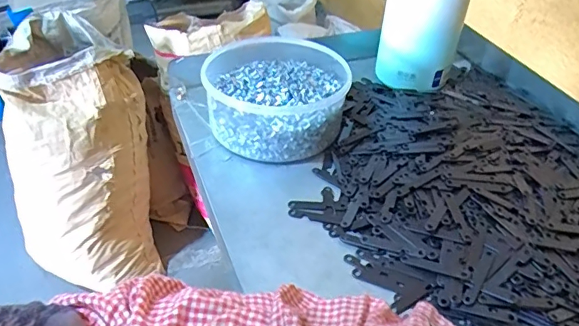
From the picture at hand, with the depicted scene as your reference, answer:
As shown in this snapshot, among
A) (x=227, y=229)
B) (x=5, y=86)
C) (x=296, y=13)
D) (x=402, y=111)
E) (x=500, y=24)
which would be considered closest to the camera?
(x=227, y=229)

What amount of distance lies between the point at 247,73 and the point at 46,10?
3.440 feet

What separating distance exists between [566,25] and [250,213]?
1.30 m

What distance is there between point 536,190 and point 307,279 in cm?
21.9

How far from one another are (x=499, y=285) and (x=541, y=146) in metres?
0.19

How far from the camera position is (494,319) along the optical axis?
0.34m

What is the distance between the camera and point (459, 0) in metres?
0.52

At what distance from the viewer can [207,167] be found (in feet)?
1.57

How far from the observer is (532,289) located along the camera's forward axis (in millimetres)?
352

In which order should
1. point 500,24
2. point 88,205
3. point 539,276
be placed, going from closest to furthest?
1. point 539,276
2. point 88,205
3. point 500,24

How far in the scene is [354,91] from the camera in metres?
0.58

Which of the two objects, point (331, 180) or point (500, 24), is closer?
point (331, 180)

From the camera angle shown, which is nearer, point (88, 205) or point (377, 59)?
point (377, 59)

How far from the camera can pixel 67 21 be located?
4.377 ft

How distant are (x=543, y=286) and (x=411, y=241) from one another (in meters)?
0.10

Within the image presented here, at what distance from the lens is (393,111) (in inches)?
21.09

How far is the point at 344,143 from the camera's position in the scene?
0.50 m

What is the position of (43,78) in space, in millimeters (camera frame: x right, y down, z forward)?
(-542, -187, 1065)

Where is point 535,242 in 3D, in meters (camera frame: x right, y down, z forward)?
(0.192, 0.063, 0.378)

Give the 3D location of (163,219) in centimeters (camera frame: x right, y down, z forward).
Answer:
(-39.7, 17.8, 152.0)

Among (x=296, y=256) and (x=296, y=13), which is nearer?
(x=296, y=256)

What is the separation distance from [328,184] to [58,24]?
1190 mm

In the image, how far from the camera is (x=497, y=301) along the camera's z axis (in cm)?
34.3
